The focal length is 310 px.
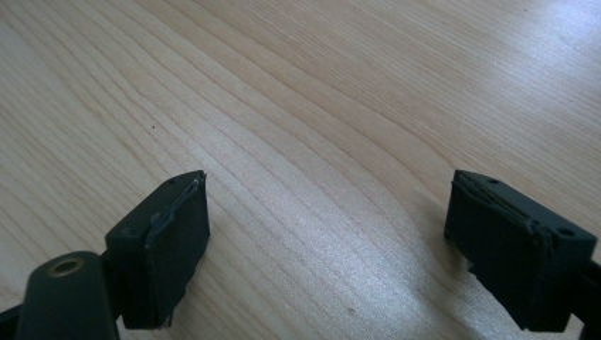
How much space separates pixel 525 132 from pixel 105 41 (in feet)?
0.637

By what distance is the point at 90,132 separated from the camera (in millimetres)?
125

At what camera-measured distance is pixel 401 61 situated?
0.462ft

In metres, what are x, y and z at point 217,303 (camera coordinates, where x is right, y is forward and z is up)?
(-0.025, 0.093, -0.040)

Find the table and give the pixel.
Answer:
(319,85)

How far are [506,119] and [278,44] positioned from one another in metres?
0.105

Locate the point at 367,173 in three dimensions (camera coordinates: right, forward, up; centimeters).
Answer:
(2.5, 11.3, -0.1)

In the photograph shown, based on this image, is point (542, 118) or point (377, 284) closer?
point (377, 284)

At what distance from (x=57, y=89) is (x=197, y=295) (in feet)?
0.377

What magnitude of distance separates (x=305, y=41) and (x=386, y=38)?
0.039 meters

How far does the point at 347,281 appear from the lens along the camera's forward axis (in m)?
0.096

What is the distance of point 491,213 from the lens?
0.234ft

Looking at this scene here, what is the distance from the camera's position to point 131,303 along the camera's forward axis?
0.058 m

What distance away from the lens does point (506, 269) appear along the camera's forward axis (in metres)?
0.066

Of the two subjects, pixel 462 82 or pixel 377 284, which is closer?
pixel 377 284

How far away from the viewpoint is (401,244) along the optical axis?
0.331 ft

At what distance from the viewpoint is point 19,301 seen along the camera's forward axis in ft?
0.285
